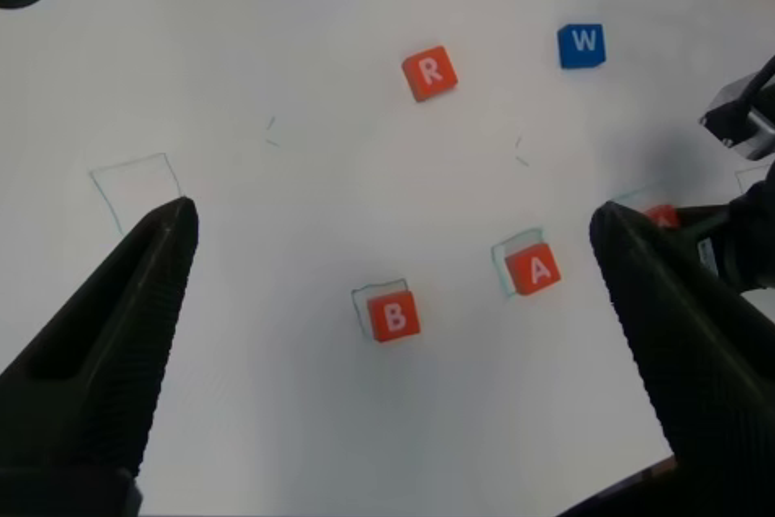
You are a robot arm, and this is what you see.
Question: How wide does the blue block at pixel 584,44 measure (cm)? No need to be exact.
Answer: roughly 4 centimeters

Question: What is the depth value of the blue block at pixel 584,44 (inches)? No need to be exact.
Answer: Roughly 16 inches from the viewpoint.

